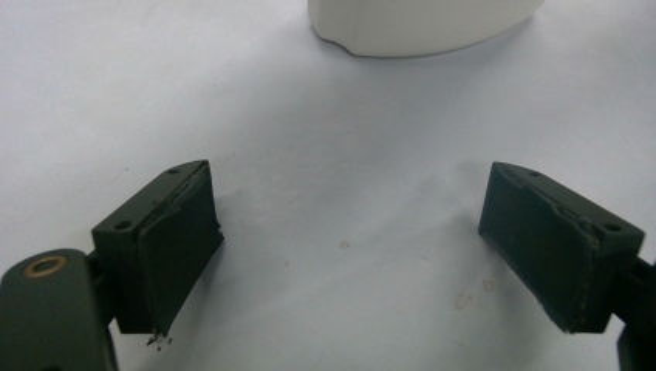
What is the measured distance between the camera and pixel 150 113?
4.66 inches

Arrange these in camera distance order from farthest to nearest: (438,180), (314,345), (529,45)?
(529,45) → (438,180) → (314,345)

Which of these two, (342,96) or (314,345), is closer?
(314,345)

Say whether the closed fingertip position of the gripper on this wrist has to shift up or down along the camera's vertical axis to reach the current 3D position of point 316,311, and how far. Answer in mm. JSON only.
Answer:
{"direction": "down", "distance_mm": 28}

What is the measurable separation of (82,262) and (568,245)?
0.299 ft

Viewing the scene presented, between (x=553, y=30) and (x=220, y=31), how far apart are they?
0.139 metres

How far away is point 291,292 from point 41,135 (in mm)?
102

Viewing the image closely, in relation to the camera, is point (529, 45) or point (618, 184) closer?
point (618, 184)

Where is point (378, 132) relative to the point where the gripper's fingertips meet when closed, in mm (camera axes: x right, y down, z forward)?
(7, -25, 5)

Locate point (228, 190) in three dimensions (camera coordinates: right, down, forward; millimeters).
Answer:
(-31, 2, 107)

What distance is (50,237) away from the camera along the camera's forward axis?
100mm

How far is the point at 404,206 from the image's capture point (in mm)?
106

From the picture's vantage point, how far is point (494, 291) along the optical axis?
9.6 cm

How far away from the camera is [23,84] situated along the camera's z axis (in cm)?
12.2

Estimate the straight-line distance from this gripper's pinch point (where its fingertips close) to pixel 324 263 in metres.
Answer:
0.025

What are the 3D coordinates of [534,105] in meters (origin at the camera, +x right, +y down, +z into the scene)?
(0.078, -0.029, 0.124)

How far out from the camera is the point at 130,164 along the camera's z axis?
4.34 inches

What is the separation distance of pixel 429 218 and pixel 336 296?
3.7cm

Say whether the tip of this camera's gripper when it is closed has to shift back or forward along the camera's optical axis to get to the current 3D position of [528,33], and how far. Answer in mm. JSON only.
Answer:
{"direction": "forward", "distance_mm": 27}

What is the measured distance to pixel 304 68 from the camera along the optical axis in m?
0.128

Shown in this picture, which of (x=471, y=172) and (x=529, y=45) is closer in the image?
(x=471, y=172)

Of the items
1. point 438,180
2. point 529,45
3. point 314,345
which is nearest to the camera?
point 314,345

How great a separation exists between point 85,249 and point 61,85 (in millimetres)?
66

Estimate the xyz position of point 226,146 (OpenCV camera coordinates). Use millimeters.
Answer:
(-34, -13, 114)

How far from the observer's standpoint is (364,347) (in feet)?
0.293

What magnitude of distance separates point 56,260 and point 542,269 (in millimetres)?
97

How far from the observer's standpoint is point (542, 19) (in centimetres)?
14.3
